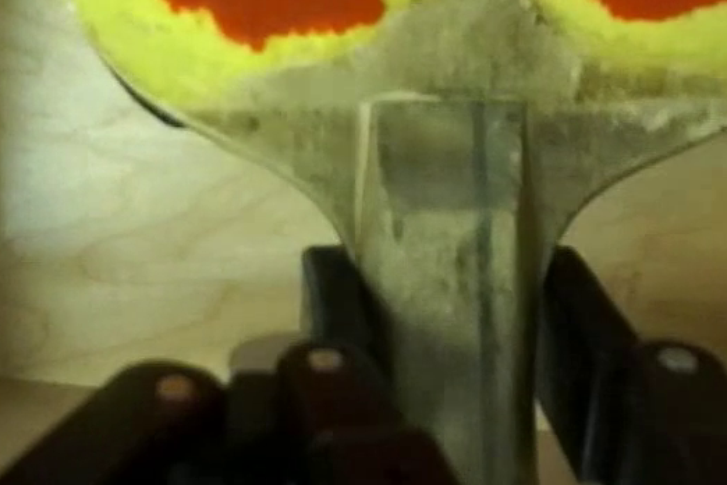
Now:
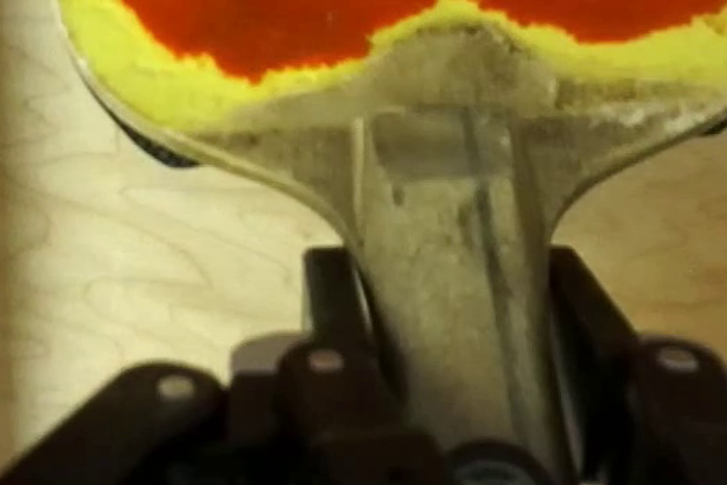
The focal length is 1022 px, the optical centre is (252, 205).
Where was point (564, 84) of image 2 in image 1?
moved
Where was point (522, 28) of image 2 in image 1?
moved
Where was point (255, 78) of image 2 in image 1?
moved
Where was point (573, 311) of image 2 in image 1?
on the gripper
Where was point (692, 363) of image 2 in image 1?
on the gripper
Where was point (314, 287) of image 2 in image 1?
on the gripper
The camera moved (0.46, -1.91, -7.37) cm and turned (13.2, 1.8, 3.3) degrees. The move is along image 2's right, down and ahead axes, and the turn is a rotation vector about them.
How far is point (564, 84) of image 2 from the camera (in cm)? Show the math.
Match in image 1: it moved, so can't triangulate
Estimated depth ≈ 16.9 cm
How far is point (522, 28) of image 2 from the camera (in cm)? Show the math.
Match in image 1: it moved, so can't triangulate
Estimated depth ≈ 17.1 cm
